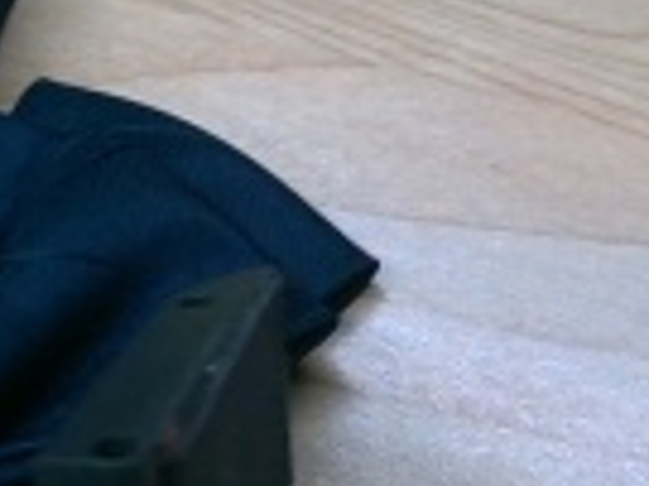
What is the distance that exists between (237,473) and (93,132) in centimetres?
4.2

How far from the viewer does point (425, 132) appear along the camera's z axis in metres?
0.129

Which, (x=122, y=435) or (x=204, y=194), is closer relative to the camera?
(x=122, y=435)

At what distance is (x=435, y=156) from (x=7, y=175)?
49mm

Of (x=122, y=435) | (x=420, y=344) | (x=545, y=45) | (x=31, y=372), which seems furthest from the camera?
(x=545, y=45)

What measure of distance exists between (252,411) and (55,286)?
0.023 metres

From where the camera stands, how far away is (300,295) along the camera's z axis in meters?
0.107

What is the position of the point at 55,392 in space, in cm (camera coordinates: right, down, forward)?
(-2.3, 1.3, 9.4)

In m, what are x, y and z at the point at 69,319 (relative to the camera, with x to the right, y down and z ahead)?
(-0.022, 0.007, 0.094)

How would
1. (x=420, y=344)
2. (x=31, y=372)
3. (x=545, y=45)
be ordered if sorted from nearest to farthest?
(x=31, y=372), (x=420, y=344), (x=545, y=45)

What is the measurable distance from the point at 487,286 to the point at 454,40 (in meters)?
0.037

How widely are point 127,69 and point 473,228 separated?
5.1 cm

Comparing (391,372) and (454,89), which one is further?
(454,89)

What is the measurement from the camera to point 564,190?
0.122 metres

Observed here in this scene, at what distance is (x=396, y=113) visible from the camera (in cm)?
13.1

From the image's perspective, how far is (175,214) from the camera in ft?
0.329

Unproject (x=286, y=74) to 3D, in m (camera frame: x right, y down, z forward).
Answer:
(-0.004, -0.021, 0.136)

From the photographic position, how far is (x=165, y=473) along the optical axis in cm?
6.6

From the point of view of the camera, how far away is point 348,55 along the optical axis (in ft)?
0.450

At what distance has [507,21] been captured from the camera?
0.137 metres

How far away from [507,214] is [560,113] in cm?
1.7

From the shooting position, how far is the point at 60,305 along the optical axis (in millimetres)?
94

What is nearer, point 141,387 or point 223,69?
point 141,387
